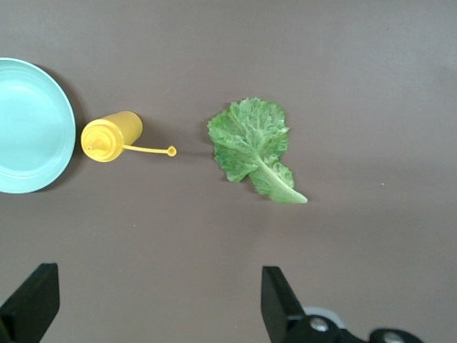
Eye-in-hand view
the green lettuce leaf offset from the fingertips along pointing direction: 334mm
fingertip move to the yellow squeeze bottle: 67mm left; 49mm up; 214mm forward
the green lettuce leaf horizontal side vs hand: Right
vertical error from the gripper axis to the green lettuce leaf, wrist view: 42mm up
